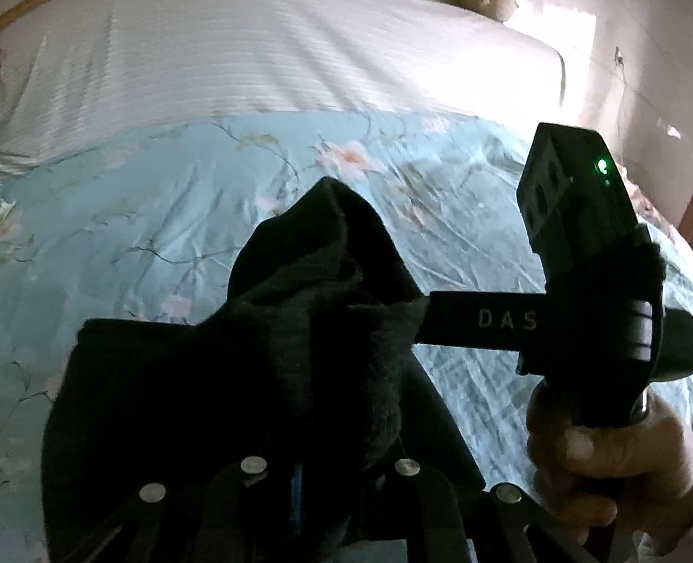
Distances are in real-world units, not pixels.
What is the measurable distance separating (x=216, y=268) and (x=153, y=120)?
41.6 cm

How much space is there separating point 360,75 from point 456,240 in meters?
0.428

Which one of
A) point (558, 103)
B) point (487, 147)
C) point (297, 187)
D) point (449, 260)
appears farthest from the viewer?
point (558, 103)

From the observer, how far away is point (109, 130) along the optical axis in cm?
47.1

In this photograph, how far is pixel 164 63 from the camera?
1.429 feet

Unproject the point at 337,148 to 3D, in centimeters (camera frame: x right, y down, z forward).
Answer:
(-1.4, -22.3, 52.9)

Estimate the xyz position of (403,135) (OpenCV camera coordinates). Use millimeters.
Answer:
(112, -284, 598)

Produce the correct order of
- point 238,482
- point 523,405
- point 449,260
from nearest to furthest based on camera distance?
1. point 238,482
2. point 523,405
3. point 449,260

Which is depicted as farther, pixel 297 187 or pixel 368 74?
pixel 368 74

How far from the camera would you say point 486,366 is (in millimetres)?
254

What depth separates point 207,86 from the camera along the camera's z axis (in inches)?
19.68

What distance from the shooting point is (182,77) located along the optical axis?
47.0 centimetres

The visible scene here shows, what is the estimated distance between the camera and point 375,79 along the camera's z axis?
597 millimetres

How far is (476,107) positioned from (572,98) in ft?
1.481

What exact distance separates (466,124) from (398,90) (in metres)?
0.173

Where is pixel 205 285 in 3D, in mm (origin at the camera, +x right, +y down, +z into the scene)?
(-135, 2, 302)

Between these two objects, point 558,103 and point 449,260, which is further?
point 558,103

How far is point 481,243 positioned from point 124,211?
46.9 cm

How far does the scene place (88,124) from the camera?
0.441 m

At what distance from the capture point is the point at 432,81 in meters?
0.634

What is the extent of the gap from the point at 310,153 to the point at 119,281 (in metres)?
0.346

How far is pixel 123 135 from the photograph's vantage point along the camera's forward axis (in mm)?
488

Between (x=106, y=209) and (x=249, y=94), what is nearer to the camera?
(x=106, y=209)
